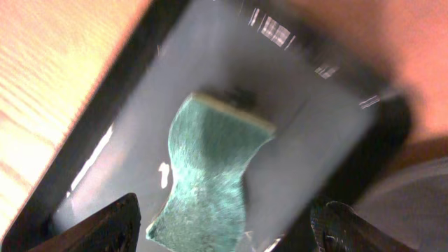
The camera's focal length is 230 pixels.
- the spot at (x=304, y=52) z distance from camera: 176 millimetres
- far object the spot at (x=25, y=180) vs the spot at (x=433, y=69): The spot at (x=25, y=180)
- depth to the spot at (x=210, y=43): 179 millimetres
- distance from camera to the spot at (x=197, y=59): 181 millimetres
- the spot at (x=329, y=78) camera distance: 178 millimetres
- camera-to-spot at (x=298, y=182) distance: 189 millimetres
